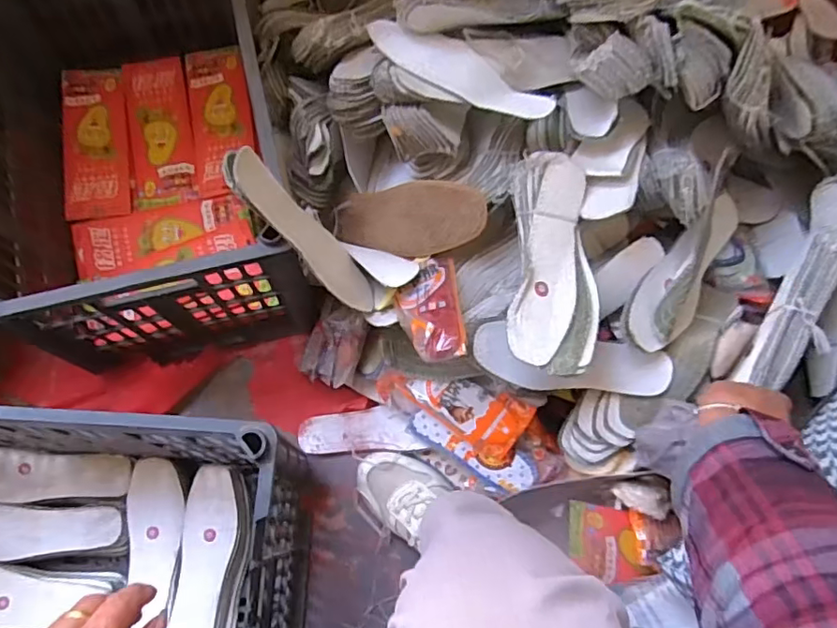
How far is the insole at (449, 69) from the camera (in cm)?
59.5
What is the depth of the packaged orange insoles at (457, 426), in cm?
70.0
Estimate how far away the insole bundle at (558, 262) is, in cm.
56.5
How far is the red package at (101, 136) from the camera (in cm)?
80.8
